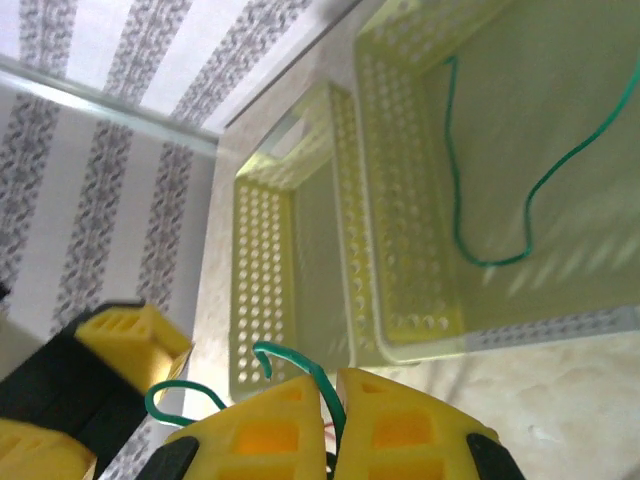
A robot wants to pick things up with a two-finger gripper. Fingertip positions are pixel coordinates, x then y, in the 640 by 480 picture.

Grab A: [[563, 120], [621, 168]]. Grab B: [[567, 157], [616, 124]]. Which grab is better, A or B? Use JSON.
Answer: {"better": "A", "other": "slips"}

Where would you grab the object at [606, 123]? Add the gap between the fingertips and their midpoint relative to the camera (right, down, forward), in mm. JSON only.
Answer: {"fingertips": [[570, 135], [600, 160]], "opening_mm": 29, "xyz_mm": [171, -62, 251]}

